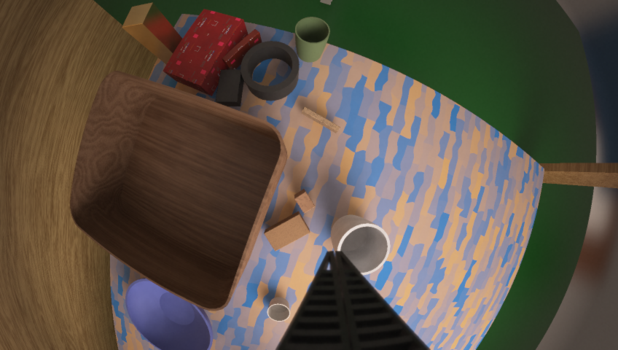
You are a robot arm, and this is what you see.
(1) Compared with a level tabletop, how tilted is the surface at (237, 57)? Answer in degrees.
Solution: 89°.
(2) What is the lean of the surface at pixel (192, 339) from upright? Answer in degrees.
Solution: 51°.
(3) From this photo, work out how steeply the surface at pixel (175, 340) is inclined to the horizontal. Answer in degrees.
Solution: 42°.
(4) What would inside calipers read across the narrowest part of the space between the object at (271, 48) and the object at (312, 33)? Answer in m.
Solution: 0.01 m.
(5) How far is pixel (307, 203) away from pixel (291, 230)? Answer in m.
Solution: 0.06 m.
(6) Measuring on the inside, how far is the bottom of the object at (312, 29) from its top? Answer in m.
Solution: 0.07 m.
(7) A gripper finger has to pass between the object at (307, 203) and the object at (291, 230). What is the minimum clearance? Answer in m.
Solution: 0.01 m.
